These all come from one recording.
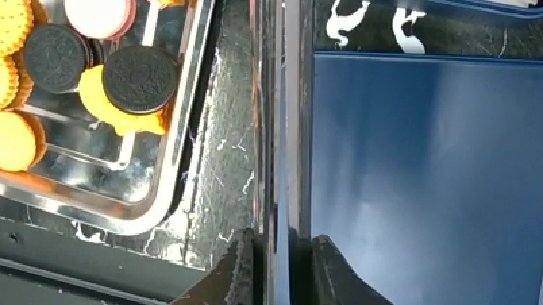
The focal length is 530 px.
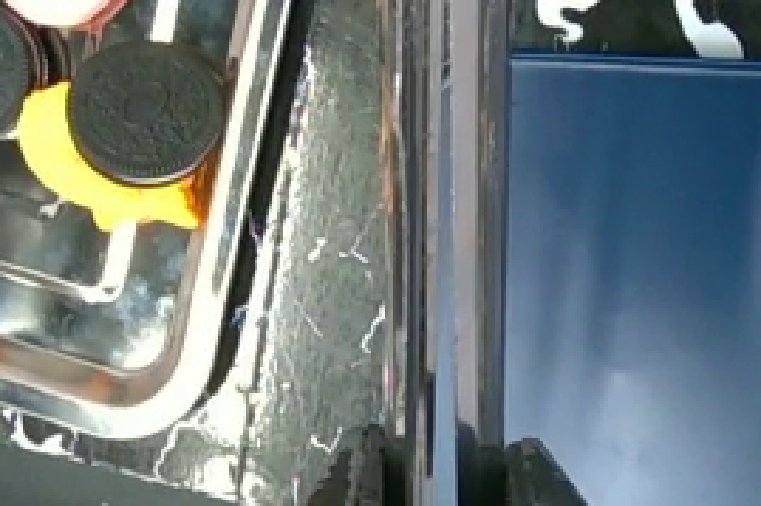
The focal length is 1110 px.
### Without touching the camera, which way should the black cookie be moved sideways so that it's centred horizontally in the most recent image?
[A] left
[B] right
B

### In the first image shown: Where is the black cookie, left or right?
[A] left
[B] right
A

